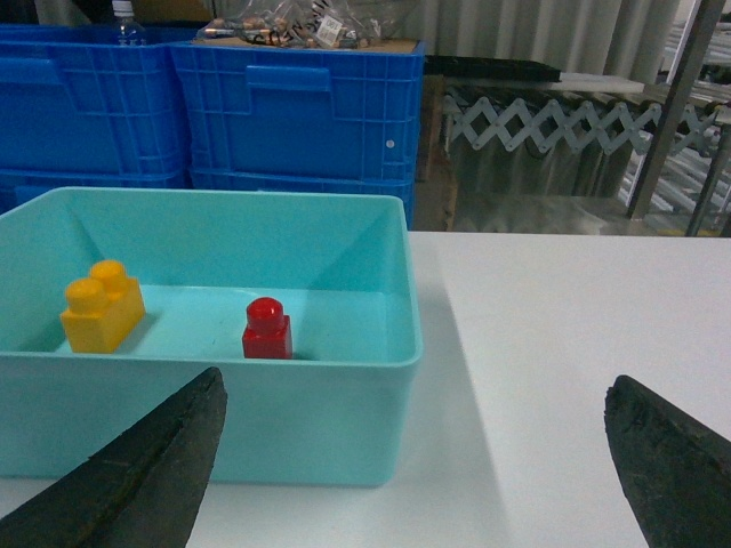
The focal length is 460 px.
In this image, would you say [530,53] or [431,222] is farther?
[530,53]

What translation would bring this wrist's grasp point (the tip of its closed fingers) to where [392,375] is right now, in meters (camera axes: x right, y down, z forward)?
(0.001, 0.017, 0.105)

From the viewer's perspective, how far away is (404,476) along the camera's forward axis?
0.908ft

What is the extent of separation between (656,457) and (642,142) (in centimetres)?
166.7

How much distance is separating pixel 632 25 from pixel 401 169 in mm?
1828

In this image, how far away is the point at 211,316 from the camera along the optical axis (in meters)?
0.404

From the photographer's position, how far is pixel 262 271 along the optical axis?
1.429ft

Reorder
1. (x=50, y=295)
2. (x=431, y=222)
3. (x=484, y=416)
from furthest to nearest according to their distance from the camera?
(x=431, y=222)
(x=50, y=295)
(x=484, y=416)

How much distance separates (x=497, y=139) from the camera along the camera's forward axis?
1.482 metres

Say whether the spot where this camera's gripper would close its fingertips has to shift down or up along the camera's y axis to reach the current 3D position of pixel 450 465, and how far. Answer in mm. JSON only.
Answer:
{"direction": "down", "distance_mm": 88}

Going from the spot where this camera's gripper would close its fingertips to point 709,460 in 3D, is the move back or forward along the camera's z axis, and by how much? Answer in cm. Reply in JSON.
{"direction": "back", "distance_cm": 2.6}

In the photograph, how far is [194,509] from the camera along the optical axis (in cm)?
8.6

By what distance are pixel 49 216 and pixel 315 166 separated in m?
0.320

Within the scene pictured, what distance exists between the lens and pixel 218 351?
361 mm

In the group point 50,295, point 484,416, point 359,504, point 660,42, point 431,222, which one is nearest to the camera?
point 359,504

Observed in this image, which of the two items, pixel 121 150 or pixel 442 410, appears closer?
pixel 442 410

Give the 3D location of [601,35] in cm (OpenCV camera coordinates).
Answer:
(94.2, -102.9, 184.8)

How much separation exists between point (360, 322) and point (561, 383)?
0.170m

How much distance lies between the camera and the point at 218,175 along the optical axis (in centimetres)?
63.0

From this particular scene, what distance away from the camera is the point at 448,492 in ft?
0.881

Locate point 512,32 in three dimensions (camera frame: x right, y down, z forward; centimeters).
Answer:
(57.2, -103.1, 183.0)

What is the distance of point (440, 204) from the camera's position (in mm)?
1043

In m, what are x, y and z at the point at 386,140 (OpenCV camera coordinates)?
(0.021, -0.190, 0.592)

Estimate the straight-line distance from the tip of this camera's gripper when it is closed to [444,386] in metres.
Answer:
0.256

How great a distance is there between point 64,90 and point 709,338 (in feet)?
2.454

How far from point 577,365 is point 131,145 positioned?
57.3cm

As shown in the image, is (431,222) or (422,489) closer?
(422,489)
